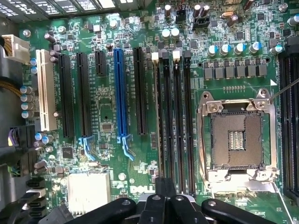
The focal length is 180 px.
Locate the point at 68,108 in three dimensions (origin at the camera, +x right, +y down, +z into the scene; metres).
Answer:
(-0.087, -0.006, 0.199)

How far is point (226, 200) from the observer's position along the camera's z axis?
193 millimetres

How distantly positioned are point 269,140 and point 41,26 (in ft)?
0.90

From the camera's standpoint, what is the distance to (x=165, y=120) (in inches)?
7.59

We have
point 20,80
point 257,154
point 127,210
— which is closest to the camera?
point 127,210

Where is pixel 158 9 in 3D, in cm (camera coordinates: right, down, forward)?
(1.0, -11.1, 19.2)

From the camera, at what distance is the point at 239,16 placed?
0.18 metres

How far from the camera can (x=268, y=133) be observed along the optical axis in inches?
7.28

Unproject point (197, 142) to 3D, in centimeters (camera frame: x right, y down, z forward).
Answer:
(5.0, 2.9, 19.2)

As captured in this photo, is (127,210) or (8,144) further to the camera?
(8,144)

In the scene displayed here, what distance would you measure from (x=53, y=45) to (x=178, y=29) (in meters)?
0.14

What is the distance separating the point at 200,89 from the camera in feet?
0.62

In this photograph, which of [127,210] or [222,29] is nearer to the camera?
[127,210]

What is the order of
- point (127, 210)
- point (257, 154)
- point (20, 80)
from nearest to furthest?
point (127, 210) → point (257, 154) → point (20, 80)

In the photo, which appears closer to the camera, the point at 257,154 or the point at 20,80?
the point at 257,154

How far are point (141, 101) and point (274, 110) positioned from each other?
135mm

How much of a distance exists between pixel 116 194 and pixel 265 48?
21.9cm

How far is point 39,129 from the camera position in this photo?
0.667ft

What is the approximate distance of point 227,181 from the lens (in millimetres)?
183

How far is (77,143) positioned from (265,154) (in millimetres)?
200

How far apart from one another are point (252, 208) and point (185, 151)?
91mm

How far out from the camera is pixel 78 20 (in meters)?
0.20

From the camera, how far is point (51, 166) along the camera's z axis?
0.21 m
